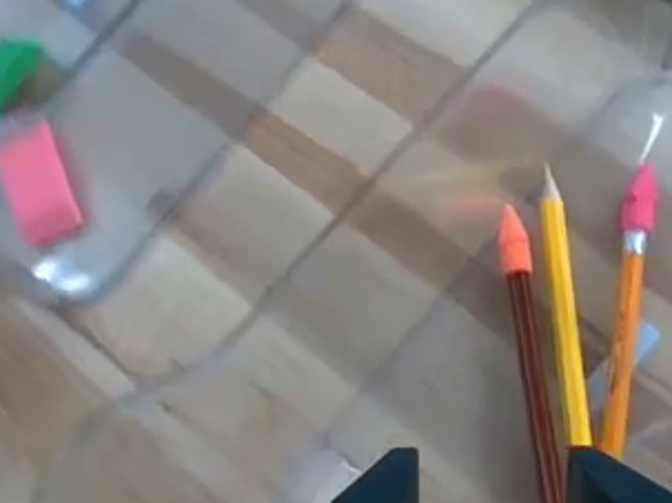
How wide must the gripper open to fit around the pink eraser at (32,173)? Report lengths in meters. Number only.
0.023
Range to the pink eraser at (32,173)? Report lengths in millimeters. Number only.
265
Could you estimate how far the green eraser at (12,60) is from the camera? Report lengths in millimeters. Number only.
272
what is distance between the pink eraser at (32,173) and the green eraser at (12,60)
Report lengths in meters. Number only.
0.047
